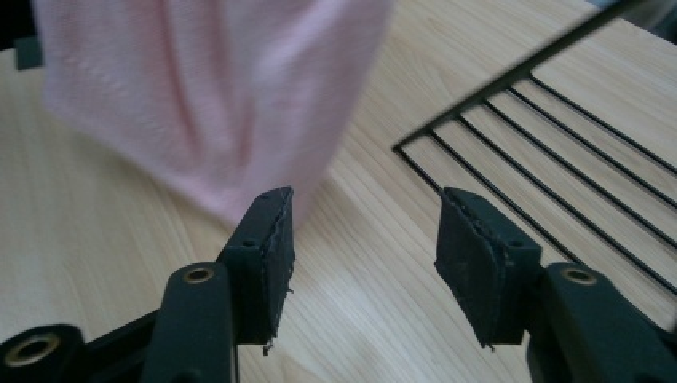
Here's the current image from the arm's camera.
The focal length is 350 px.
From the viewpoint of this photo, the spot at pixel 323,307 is 7.5 inches away.
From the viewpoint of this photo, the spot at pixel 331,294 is 7.7 inches away.
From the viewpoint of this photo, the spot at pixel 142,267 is 7.9 inches away.
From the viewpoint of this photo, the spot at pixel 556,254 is 8.4 inches away.
